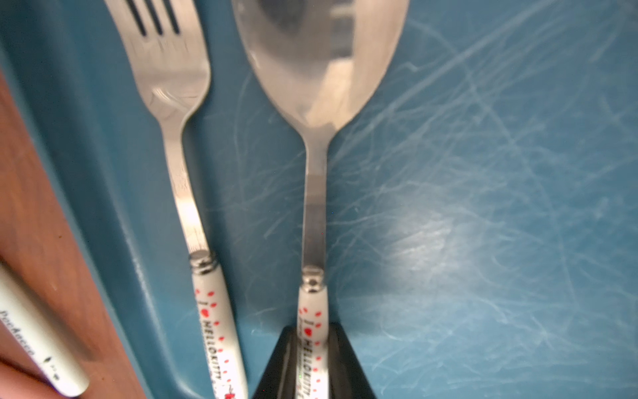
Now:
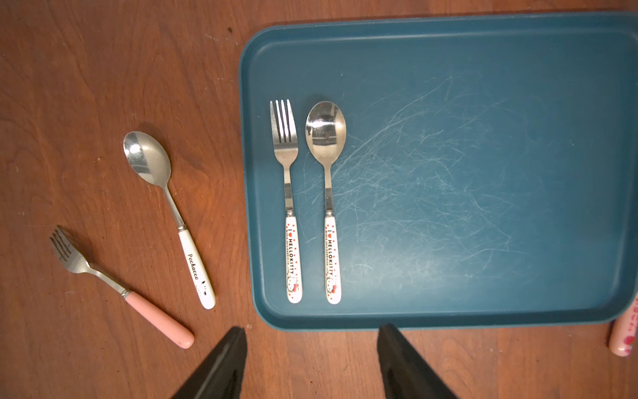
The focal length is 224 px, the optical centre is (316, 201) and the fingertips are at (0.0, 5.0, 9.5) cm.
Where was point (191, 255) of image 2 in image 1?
[5, 312]
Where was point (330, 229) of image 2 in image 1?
[311, 319]
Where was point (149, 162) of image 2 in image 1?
out of view
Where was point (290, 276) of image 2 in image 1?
[216, 382]
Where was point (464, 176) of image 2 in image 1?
out of view
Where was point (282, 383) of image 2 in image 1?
out of view
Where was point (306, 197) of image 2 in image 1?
[248, 220]
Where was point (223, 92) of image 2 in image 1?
out of view
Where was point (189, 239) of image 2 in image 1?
out of view
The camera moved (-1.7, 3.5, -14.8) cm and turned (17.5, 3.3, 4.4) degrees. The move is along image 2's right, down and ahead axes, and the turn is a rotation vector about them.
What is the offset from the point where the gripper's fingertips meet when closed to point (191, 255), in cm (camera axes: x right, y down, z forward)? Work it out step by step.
Same point in image 1: (5, 312)
Lens distortion: small
Without the rotation = (5, 312) rotated by (-17.5, -3.3, -4.4) degrees = (-121, 474)
Parallax in x = -121 − 191 = -312 px
Pixels from centre = -121 − 316 = -437 px
Depth = (focal length × move right − pixels from centre × move ahead) / parallax = (224 × (-1.7) − (-437) × (-14.8)) / (-312) = (-380.8 − 6467.6) / (-312) = -6848.4 / (-312) = 21.9 cm
Right of the camera ≈ -12.2 cm
Down from the camera ≈ 5.0 cm
From the fingertips = (right, down, depth) − fingertips = (-12.2, 5.0, 21.9) − (0.0, 5.0, 9.5) = (-12.2, 0.0, 12.4) cm
Is that point where the fingertips would close? no
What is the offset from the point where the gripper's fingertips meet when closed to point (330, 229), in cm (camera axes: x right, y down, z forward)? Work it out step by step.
Same point in image 1: (311, 319)
Lens distortion: small
Without the rotation = (311, 319) rotated by (-17.5, -3.3, -4.4) degrees = (310, 428)
Parallax in y = 428 − 229 = 199 px
Pixels from centre = 428 − 201 = 227 px
Depth = (focal length × move down − pixels from centre × move ahead) / parallax = (224 × 3.5 − 227 × (-14.8)) / 199 = (784 − (-3359.6)) / 199 = 4143.6 / 199 = 20.8 cm
Right of the camera ≈ 1.4 cm
Down from the camera ≈ 2.4 cm
From the fingertips = (right, down, depth) − fingertips = (1.4, 2.4, 20.8) − (0.0, 5.0, 9.5) = (1.4, -2.6, 11.3) cm
Is that point where the fingertips would close? no
